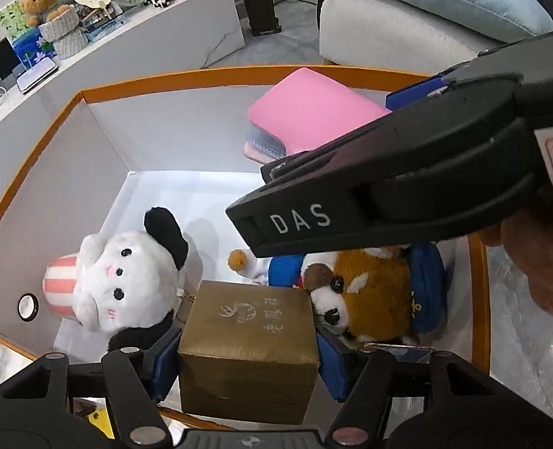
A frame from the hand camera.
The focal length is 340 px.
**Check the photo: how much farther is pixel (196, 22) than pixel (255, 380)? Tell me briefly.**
by 956 mm

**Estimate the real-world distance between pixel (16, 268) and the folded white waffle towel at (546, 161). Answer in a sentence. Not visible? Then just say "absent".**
absent

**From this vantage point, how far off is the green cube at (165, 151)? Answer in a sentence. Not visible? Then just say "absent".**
absent

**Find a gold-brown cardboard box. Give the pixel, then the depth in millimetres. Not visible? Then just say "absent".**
(249, 337), 129 mm

